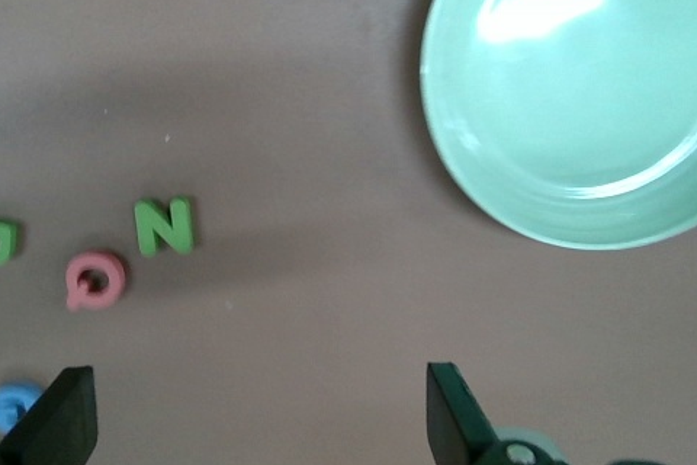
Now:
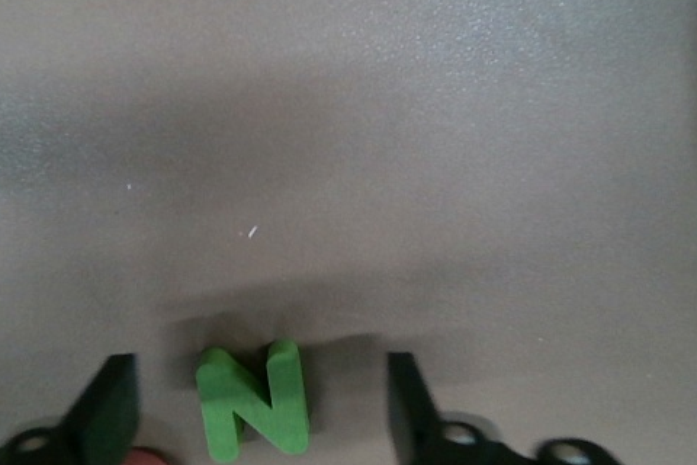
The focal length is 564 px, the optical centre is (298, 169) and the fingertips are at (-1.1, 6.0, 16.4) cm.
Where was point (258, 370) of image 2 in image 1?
[167, 210]
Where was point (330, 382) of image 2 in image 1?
[207, 220]
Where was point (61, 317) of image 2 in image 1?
[67, 178]
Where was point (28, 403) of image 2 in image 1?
[47, 222]
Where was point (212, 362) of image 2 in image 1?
[143, 204]
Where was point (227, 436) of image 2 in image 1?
[149, 242]
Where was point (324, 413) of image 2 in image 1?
[202, 235]
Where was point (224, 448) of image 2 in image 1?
[148, 248]
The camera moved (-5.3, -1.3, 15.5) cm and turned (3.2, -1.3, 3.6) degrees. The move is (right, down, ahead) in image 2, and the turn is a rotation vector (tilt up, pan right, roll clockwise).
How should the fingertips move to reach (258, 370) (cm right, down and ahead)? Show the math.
In image 1: (167, 210)
Lens distortion: small
Without the rotation = (167, 210) rotated by (-3.2, 1.3, -3.6) degrees = (183, 249)
Disparity in y = 249 - 370 = -121 px
Pixels from centre = 249 - 169 = 80 px
Depth = (focal length × move down - pixels from centre × move ahead) / disparity = (564 × (-1.3) - 80 × 15.5) / (-121) = (-733.2 - 1240) / (-121) = -1973.2 / (-121) = 16.3 cm
Right of the camera = (x - centre x) × depth / focal length = (258 - 298) × 16.3 / 564 = -1.2 cm
Down from the camera = (y - centre y) × depth / focal length = (370 - 169) × 16.3 / 564 = 5.8 cm
Offset = (right, down, depth) - fingertips = (-1.2, 5.8, 16.3) - (-1.1, 6.0, 16.4) = (-0.1, -0.2, -0.1) cm
If I closed now, would that point be between the fingertips? yes
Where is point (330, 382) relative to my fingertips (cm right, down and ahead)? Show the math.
In image 1: (207, 220)
Lens distortion: small
Without the rotation = (207, 220) rotated by (-3.2, 1.3, -3.6) degrees = (224, 257)
Disparity in y = 257 - 382 = -125 px
Pixels from centre = 257 - 169 = 88 px
Depth = (focal length × move down - pixels from centre × move ahead) / disparity = (564 × (-1.3) - 88 × 15.5) / (-125) = (-733.2 - 1364) / (-125) = -2097.2 / (-125) = 16.8 cm
Right of the camera = (x - centre x) × depth / focal length = (330 - 298) × 16.8 / 564 = 1.0 cm
Down from the camera = (y - centre y) × depth / focal length = (382 - 169) × 16.8 / 564 = 6.3 cm
Offset = (right, down, depth) - fingertips = (1.0, 6.3, 16.8) - (-1.1, 6.0, 16.4) = (2.1, 0.3, 0.4) cm
If I closed now, would that point be between the fingertips? maybe
